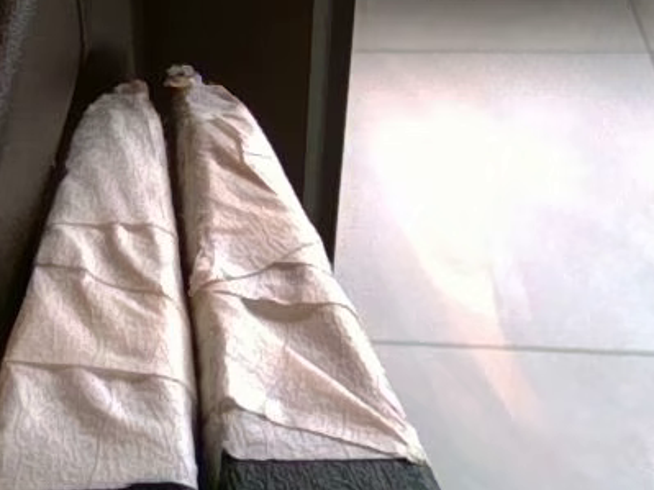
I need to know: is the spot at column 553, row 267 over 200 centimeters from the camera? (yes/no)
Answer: no
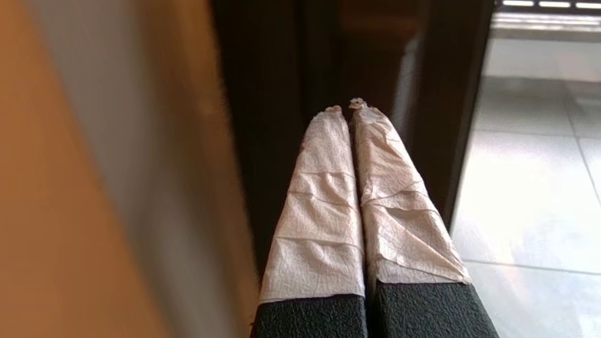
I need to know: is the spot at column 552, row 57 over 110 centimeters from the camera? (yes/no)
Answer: yes
